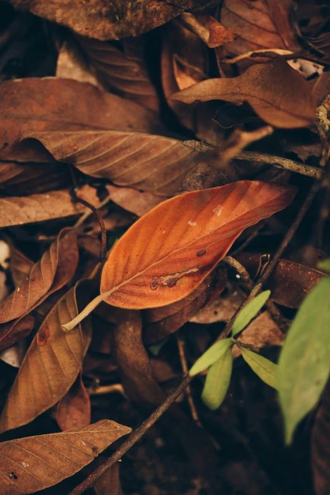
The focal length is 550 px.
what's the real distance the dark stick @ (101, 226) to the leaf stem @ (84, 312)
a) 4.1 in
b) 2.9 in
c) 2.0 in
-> c
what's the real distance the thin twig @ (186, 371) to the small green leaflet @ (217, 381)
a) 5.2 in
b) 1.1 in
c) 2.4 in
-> c
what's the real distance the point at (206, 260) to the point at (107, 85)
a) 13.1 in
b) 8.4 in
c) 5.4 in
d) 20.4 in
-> c
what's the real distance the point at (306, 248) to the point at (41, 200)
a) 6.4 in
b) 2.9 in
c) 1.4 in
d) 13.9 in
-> a
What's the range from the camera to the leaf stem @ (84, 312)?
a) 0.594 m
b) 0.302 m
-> b
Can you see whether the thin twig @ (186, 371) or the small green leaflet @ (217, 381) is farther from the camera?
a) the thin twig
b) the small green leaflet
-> a
